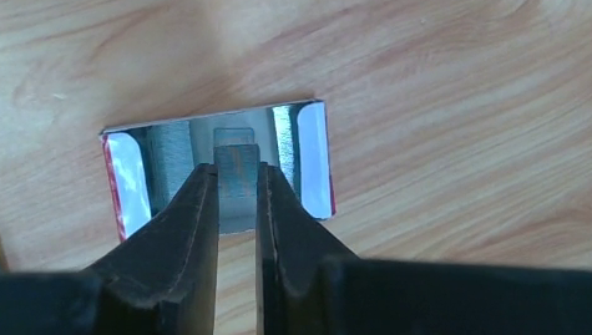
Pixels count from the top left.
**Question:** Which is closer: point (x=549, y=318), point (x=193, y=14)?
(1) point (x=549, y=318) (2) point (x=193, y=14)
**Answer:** (1)

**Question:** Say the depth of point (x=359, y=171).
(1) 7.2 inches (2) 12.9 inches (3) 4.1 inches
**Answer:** (1)

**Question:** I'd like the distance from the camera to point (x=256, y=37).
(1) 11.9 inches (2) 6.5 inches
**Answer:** (2)

